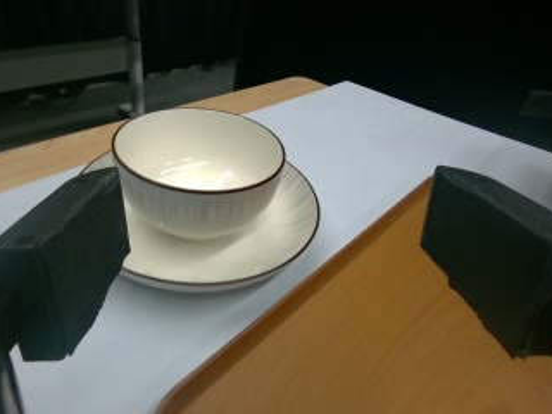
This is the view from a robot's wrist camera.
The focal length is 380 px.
Input: So is the spot at x=497, y=323 further from the camera than 14 centimetres, would you say?
[A] No
[B] Yes
Output: [A]
Input: How far does the spot at x=43, y=309 lie from the point of view of this shot?
[A] 6 centimetres
[B] 14 centimetres
[C] 29 centimetres
[D] 62 centimetres
Output: [A]
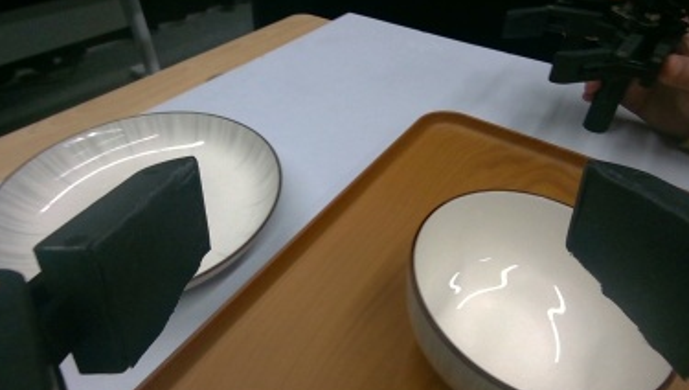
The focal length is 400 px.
Input: So is the spot at x=136, y=308 further from the camera than 10 centimetres, would you say?
[A] No
[B] Yes
Output: [A]
Input: How far does the spot at x=656, y=387 lie from the point of view of this shot?
[A] 15 centimetres
[B] 10 centimetres
Output: [A]
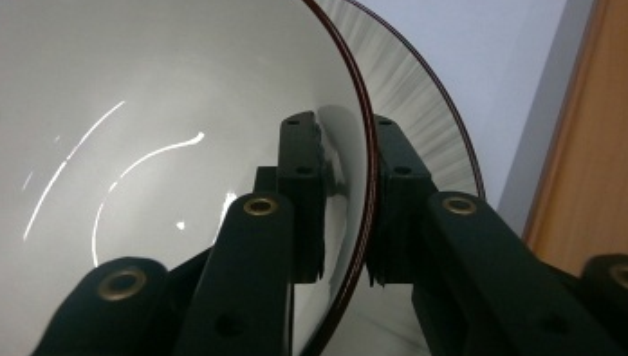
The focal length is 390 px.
Input: So is the spot at x=509, y=44 further from the camera than 40 centimetres, would you say?
[A] Yes
[B] No
Output: [B]
Input: How far does the spot at x=448, y=62 lie from the point of view of this shot?
[A] 72 centimetres
[B] 34 centimetres
[C] 16 centimetres
Output: [C]
